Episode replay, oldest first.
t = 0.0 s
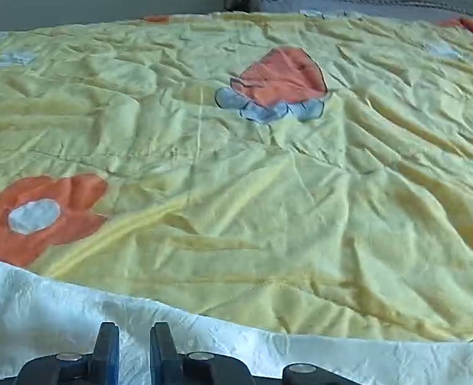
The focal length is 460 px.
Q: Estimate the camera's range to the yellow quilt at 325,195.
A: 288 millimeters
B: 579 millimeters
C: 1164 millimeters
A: A: 288 millimeters
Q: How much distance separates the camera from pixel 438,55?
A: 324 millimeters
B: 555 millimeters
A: B: 555 millimeters
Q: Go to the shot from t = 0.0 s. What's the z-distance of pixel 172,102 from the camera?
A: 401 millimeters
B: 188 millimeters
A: A: 401 millimeters
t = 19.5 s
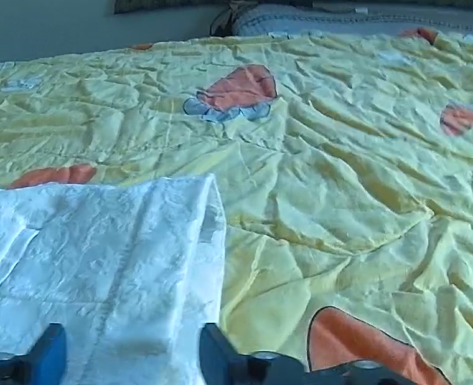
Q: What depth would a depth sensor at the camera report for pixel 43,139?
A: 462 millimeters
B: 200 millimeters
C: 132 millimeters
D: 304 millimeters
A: A: 462 millimeters
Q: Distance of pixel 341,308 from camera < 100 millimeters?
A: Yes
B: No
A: B: No
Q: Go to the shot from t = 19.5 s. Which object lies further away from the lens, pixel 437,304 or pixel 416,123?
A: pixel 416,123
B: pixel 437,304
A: A: pixel 416,123
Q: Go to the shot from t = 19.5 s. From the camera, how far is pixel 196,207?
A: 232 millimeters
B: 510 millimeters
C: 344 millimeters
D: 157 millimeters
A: A: 232 millimeters
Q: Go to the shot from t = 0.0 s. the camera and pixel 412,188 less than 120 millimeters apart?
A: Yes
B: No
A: B: No
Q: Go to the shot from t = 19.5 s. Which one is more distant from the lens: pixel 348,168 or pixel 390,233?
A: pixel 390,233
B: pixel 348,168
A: B: pixel 348,168
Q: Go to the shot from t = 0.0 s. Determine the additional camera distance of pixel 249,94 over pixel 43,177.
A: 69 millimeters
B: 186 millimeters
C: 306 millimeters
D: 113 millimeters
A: D: 113 millimeters
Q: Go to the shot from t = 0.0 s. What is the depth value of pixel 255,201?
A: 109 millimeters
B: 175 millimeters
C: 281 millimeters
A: C: 281 millimeters
